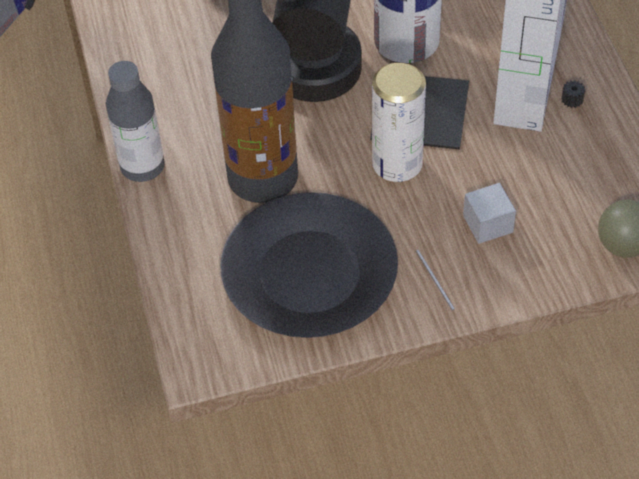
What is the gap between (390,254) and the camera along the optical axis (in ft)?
4.745

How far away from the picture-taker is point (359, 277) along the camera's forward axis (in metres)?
1.447

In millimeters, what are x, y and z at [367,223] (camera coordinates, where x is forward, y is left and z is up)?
(1473, -49, 17)

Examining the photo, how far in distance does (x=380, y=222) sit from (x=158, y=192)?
0.791 feet

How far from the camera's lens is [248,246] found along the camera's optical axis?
146.5cm

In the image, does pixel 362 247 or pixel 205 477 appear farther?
pixel 205 477

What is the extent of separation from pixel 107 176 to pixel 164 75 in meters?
0.915

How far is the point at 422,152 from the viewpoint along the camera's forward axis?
1.506 meters

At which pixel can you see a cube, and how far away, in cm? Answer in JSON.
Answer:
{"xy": [489, 212], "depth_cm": 144.7}

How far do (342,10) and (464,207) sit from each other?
0.798ft

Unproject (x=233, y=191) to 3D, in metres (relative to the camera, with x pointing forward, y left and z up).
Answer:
(1.521, 0.091, 0.050)

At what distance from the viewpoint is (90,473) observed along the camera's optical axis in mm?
2176

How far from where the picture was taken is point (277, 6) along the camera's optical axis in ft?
4.965

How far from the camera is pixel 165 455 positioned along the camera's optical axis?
219.0 cm

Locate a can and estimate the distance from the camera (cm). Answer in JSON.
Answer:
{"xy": [398, 121], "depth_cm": 143.9}

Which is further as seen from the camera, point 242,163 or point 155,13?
point 155,13

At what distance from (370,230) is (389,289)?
0.078 meters

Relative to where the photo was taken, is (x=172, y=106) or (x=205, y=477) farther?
(x=205, y=477)

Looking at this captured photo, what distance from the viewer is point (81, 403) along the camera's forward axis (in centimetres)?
224.8
